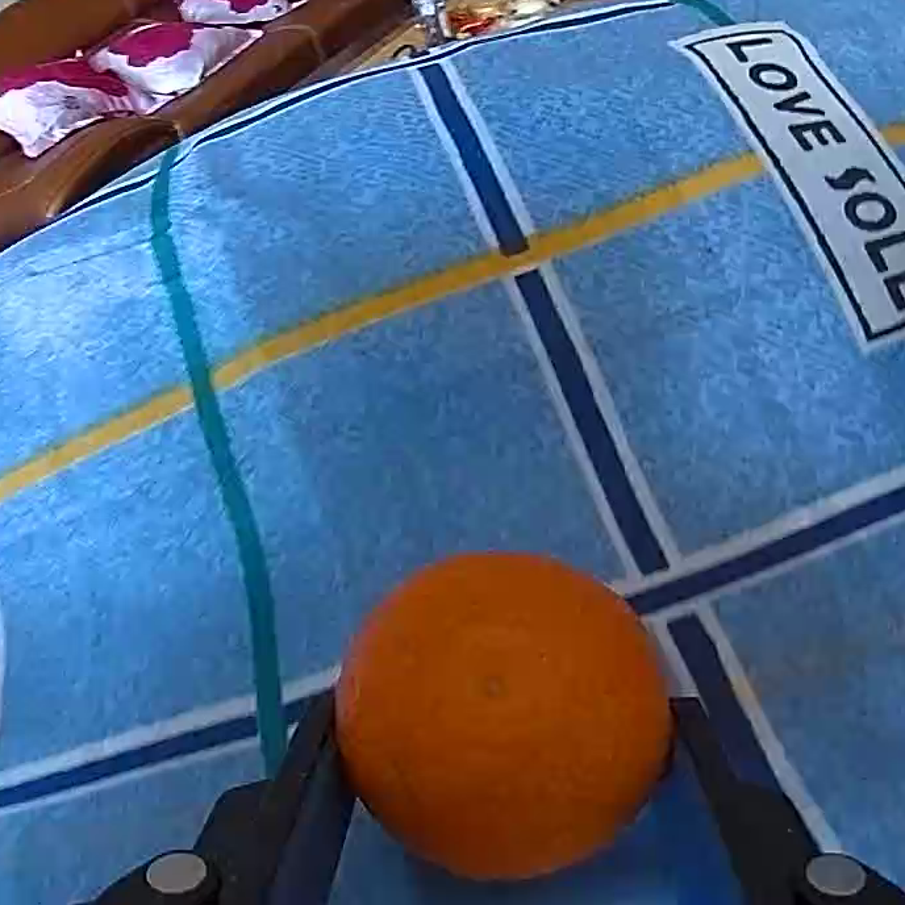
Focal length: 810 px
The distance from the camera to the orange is 3.8 inches.
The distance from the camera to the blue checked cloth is 6.9 inches.
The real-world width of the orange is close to 1.8 inches.
